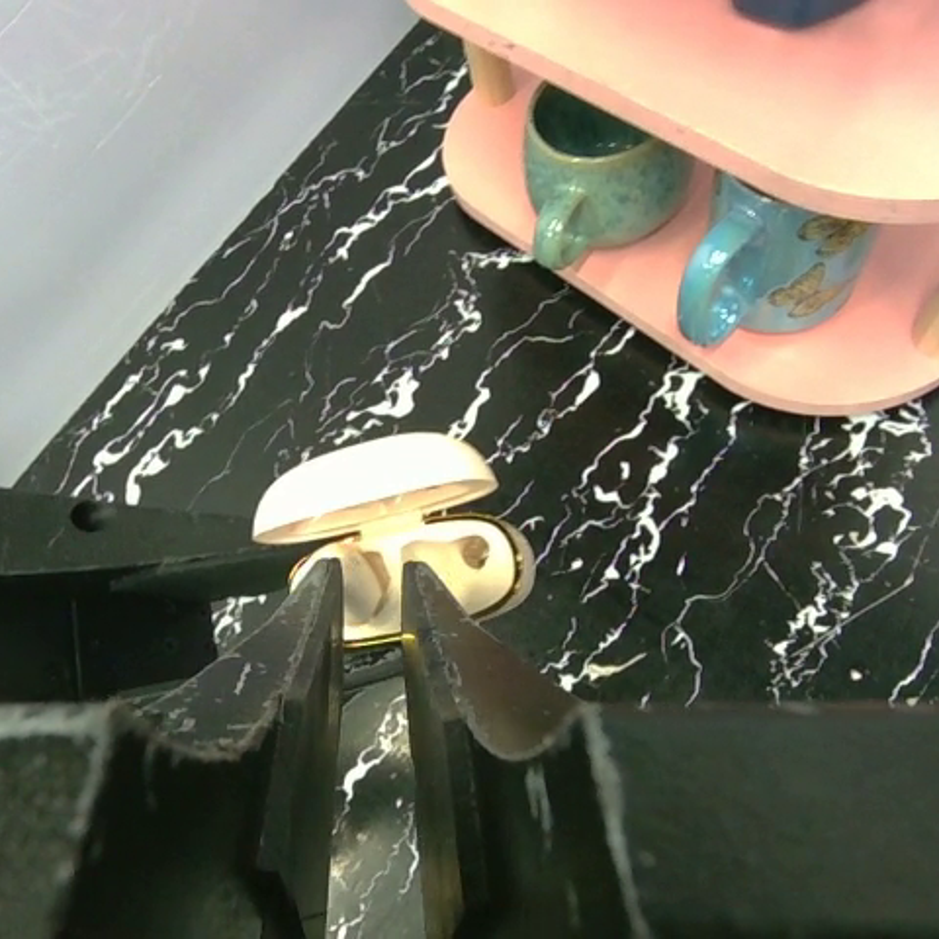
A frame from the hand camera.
Query: Is the cream-white charging case located at (x=374, y=493) less than 4 centimeters from where the fingers end? True or false?
Result: True
Query: In which direction and by how much should the end effector translate sideways to align with the teal ceramic mug located at (x=605, y=180)? In cm, please. Leave out the unit. Positive means left.
Result: -14
Query: The gripper must shift which way to line up with the light blue mug located at (x=773, y=268), left or right?
Result: right
Query: Robot, how far forward along the tool axis is the light blue mug located at (x=773, y=268) from your fingertips? In cm, please. Leave out the unit.
Result: 26
Query: How far does the TCP still need to travel forward to reach the level of the teal ceramic mug located at (x=605, y=180)? In cm, please. Leave out the unit.
Result: 34
